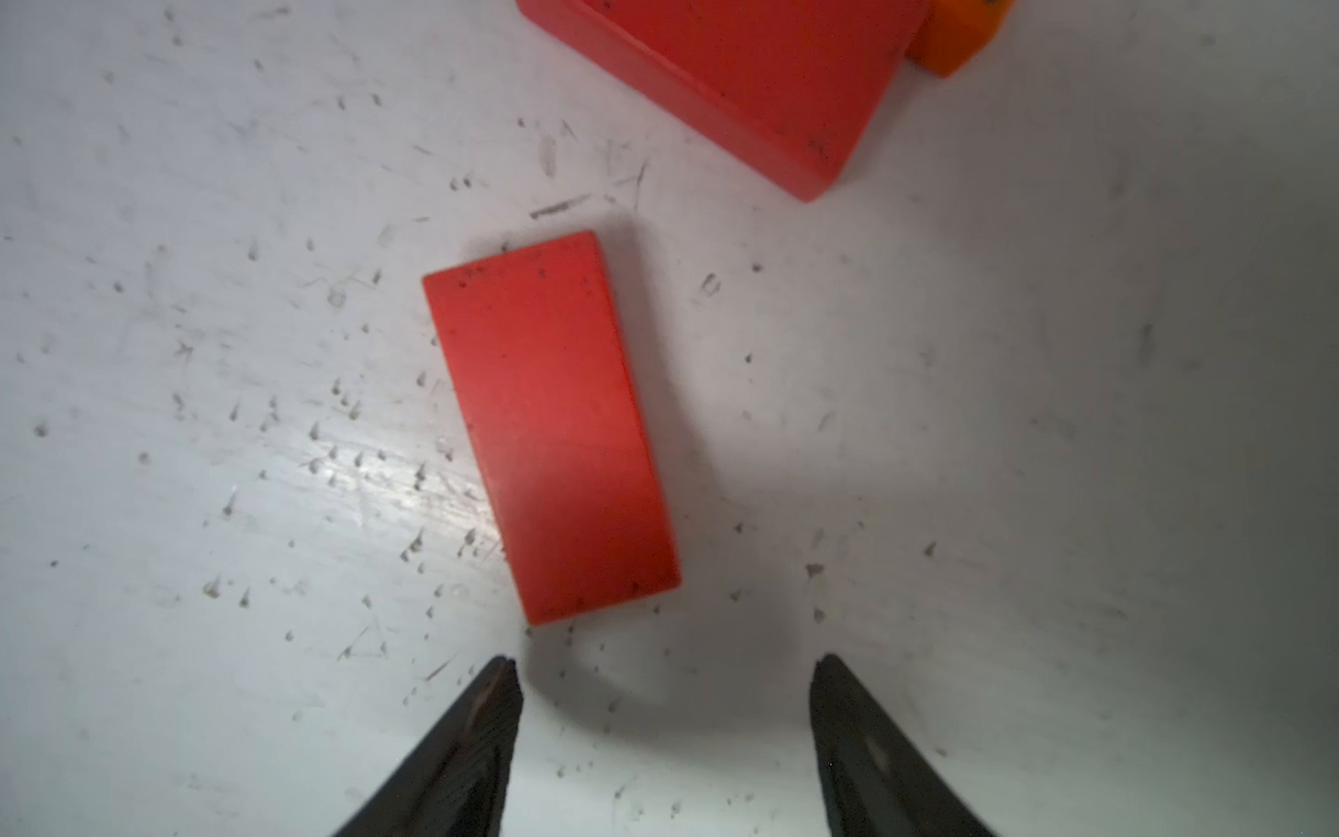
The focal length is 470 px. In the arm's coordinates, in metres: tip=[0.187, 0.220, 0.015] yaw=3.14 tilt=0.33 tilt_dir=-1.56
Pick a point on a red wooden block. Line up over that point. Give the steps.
Red wooden block: at (523, 309)
Going straight down, the gripper lands at: (667, 655)
Gap right in the image ~ -0.024 m
Gap up in the image ~ 0.068 m
Image right, in the arm's axes = (cos(yaw), sin(yaw)) = (cos(3.14), sin(3.14)) = (-1.000, 0.002)
Image up, in the arm's axes = (-sin(yaw), cos(yaw)) = (-0.002, -1.000)
Move = gap right * image right + gap up * image up = -0.024 * (-1.000, 0.002) + 0.068 * (-0.002, -1.000) = (0.024, -0.068) m
Target = tip + move = (0.187, 0.220) + (0.024, -0.068) = (0.211, 0.152) m
Distance to move = sqrt(0.024**2 + (-0.068)**2) = 0.072 m
Lined up to begin with (within 0.02 m)? 0.072 >= 0.02, so no
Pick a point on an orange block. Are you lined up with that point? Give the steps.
Orange block: at (936, 54)
Going straight down, the gripper lands at: (667, 655)
Gap right in the image ~ 0.047 m
Gap up in the image ~ 0.111 m
Image right, in the arm's axes = (cos(yaw), sin(yaw)) = (cos(3.14), sin(3.14)) = (-1.000, 0.002)
Image up, in the arm's axes = (-sin(yaw), cos(yaw)) = (-0.002, -1.000)
Move = gap right * image right + gap up * image up = 0.047 * (-1.000, 0.002) + 0.111 * (-0.002, -1.000) = (-0.047, -0.111) m
Target = tip + move = (0.187, 0.220) + (-0.047, -0.111) = (0.140, 0.109) m
Distance to move = sqrt((-0.047)**2 + (-0.111)**2) = 0.121 m
Lined up (within 0.02 m)? 0.121 >= 0.02, so no
